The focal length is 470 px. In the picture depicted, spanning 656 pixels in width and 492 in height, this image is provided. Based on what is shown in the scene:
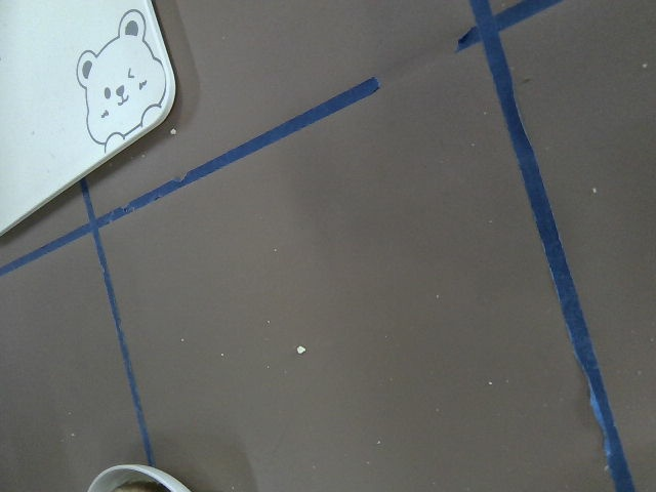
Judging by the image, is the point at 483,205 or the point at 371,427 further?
the point at 371,427

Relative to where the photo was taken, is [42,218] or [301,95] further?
[42,218]

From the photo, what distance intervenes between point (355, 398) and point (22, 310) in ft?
1.431

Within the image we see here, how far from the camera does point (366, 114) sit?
319 mm

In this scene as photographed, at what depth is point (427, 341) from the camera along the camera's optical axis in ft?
1.020

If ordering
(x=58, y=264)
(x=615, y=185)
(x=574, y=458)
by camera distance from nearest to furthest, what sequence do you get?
(x=615, y=185)
(x=574, y=458)
(x=58, y=264)

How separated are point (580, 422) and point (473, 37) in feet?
0.763

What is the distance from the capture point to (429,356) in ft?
1.020

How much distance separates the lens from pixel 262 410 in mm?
384

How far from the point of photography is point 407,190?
309 mm

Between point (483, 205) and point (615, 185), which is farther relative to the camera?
point (483, 205)

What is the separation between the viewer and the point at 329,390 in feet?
1.152

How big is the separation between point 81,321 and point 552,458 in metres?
0.451

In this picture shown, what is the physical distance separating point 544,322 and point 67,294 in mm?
466

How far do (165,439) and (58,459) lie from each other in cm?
19.2

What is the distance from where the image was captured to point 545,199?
27.0cm

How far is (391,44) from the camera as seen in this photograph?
0.307 metres

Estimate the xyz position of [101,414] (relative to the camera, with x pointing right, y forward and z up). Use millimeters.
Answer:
(-236, 492, -177)

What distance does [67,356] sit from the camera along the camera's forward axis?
1.690 ft

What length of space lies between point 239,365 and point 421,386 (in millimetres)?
157

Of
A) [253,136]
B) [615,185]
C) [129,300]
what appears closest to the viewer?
[615,185]

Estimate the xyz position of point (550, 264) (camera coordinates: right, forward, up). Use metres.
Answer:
(0.127, 0.271, -0.012)

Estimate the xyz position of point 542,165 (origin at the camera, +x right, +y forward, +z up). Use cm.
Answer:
(12.1, 26.9, 4.5)
